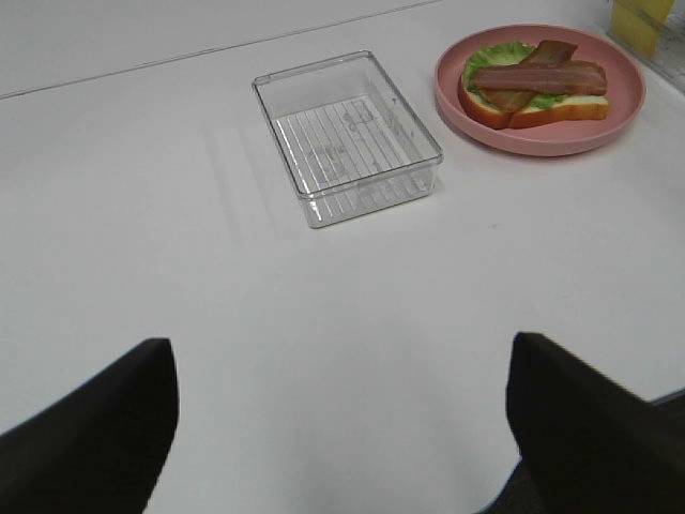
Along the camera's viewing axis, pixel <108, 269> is 458 millimetres out.
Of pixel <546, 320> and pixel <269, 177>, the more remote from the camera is pixel <269, 177>.
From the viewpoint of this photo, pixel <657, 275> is 421 millimetres away.
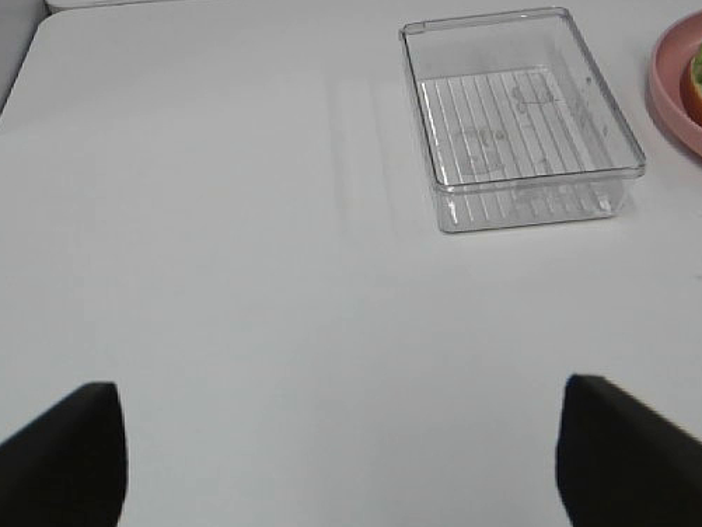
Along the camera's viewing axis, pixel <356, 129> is 543 millimetres out.
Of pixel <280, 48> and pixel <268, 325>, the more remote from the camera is pixel <280, 48>.
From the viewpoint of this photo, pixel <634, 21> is 616 millimetres away.
